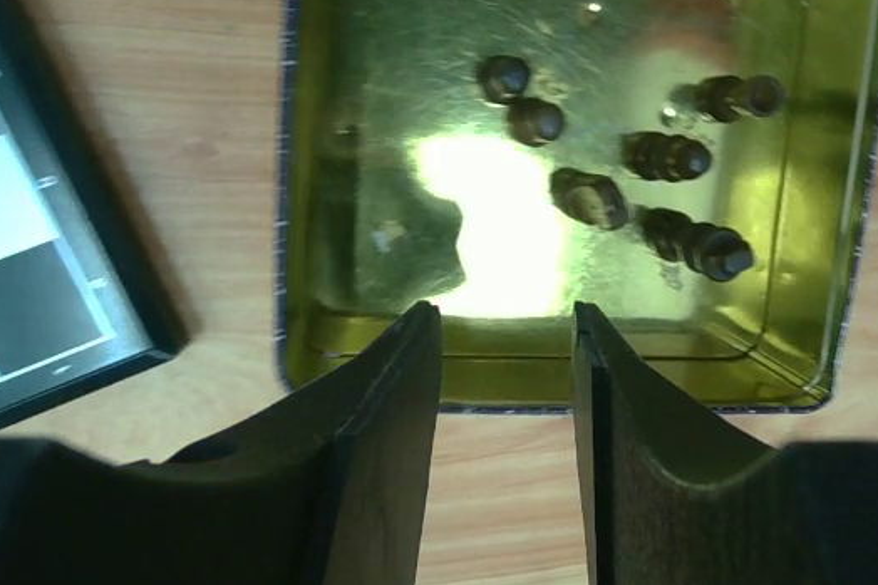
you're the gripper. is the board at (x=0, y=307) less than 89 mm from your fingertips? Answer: No.
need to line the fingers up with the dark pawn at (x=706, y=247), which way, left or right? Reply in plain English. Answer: For the dark pawn at (x=706, y=247), it's right.
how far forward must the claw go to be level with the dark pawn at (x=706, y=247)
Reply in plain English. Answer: 51 mm from the fingertips.
